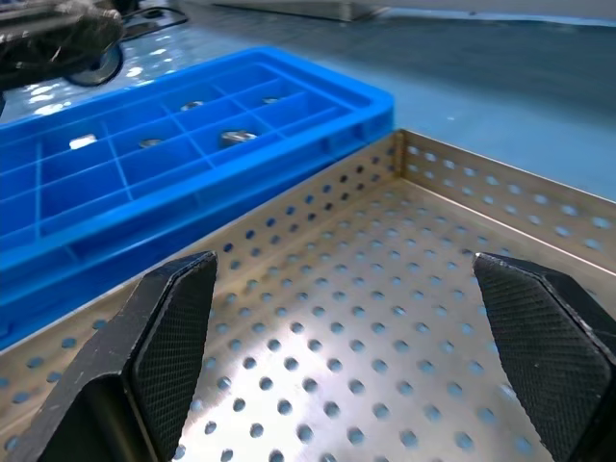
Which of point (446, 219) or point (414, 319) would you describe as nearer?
point (414, 319)

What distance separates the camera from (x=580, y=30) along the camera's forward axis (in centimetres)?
44.3

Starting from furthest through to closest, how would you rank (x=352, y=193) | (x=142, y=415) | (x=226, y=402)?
(x=352, y=193) > (x=226, y=402) > (x=142, y=415)

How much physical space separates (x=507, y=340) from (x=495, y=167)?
16.4 cm

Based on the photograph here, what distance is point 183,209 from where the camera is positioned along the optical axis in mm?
210

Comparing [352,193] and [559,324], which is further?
[352,193]

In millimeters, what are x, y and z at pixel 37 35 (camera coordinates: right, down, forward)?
(-108, -81, 152)

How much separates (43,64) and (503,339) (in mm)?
198

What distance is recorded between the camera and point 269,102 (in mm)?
357

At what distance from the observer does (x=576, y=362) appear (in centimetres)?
6.4

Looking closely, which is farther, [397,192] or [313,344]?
[397,192]

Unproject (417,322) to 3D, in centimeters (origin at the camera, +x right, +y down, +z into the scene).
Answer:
(5.7, 4.5, 19.0)

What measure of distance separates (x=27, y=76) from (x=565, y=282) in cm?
20.3

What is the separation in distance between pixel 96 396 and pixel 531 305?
0.081 m

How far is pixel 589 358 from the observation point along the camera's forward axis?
0.202 ft

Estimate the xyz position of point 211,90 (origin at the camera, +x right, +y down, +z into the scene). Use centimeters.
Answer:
(-9.4, -14.7, 38.6)

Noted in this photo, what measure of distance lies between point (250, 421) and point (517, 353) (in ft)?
0.402

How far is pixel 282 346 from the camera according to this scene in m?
0.192

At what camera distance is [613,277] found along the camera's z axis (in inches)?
7.48

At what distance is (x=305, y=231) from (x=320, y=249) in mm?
18

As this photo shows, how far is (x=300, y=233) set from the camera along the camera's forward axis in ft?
0.810

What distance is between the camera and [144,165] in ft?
0.952

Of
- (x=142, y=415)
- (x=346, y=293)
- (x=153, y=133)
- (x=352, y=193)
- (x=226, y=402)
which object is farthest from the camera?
(x=153, y=133)
